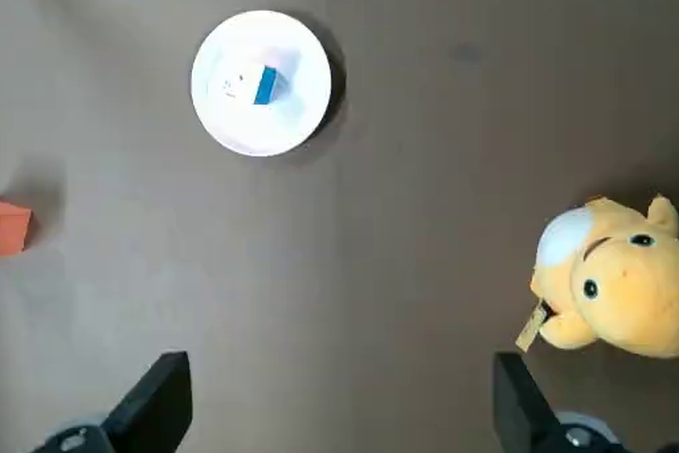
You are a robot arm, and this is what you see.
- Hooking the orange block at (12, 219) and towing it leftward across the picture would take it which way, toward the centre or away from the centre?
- away from the centre
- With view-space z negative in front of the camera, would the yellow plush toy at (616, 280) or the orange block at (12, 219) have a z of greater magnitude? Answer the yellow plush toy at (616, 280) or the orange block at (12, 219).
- the orange block
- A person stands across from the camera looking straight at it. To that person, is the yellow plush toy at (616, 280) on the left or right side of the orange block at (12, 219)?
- left
